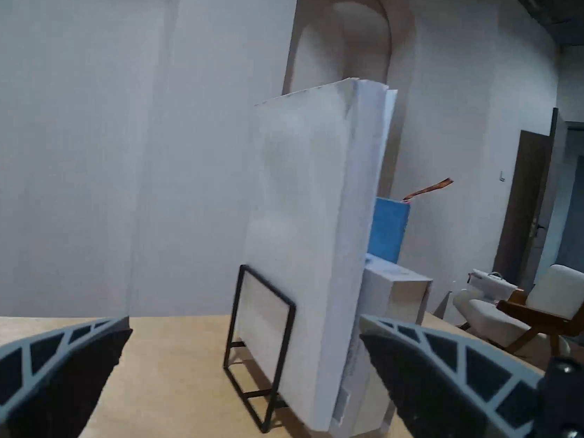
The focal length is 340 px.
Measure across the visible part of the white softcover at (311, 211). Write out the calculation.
Real size ≈ 28.5 cm
Edges: (292, 409), (324, 85)
Size in pixels = √((324 - 292)² + (409 - 85)²) = 326 px
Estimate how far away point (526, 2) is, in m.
2.535
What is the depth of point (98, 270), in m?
1.426
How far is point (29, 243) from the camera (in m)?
1.289
